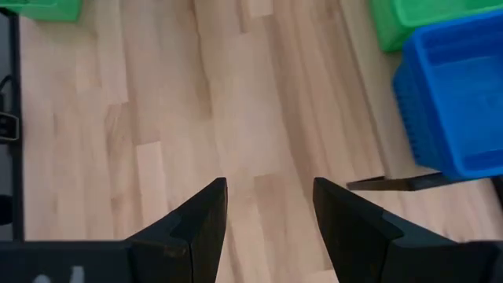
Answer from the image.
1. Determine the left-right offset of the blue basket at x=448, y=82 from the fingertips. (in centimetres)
right: 17.3 centimetres
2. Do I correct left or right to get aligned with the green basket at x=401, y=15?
right
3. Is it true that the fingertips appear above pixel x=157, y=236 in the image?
yes
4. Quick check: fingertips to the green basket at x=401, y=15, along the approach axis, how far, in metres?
0.126 metres
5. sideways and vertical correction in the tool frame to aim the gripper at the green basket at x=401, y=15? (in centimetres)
right: 10.8 centimetres; up: 8.0 centimetres
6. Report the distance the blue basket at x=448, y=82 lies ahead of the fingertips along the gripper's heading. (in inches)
5.7 inches
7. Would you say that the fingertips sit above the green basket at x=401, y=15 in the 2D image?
no
